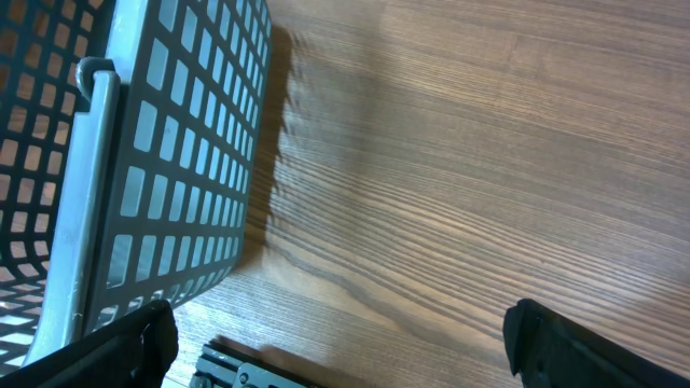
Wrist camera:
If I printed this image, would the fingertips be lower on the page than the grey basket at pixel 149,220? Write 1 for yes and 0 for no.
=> 1.
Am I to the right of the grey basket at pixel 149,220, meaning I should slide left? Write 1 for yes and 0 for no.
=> 1
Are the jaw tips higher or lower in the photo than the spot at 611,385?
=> In the photo, the jaw tips appear higher than the spot at 611,385.
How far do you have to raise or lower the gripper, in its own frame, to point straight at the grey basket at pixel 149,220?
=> It's 3.0cm down in the gripper's frame.
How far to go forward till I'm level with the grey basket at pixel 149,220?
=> Roughly 10.4cm ahead of the tips.
